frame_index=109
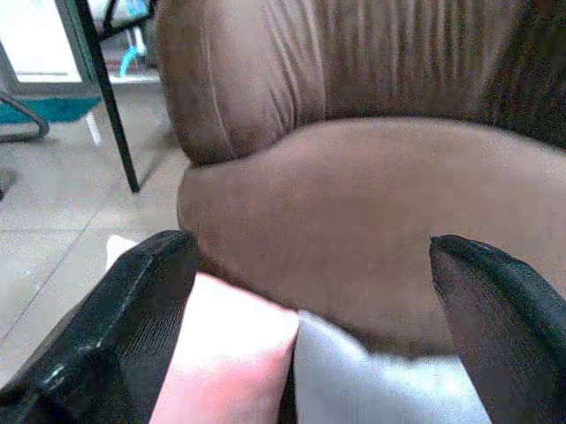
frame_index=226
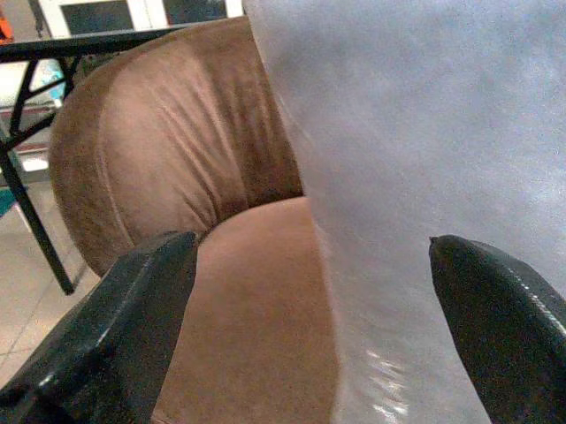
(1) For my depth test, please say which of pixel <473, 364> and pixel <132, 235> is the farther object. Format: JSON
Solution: {"answer": "pixel <132, 235>"}
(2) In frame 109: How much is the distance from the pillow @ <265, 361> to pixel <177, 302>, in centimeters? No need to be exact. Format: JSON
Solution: {"answer_cm": 29}
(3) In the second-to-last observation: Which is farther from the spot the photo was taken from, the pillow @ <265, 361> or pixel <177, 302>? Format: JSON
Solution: {"answer": "pillow @ <265, 361>"}
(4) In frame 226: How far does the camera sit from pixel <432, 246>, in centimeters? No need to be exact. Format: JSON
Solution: {"answer_cm": 11}
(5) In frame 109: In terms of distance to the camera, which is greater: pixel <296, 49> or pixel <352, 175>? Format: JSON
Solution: {"answer": "pixel <296, 49>"}
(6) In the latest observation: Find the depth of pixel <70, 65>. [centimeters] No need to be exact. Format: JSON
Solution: {"answer_cm": 119}
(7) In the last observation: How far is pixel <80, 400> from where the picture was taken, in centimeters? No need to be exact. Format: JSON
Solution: {"answer_cm": 6}
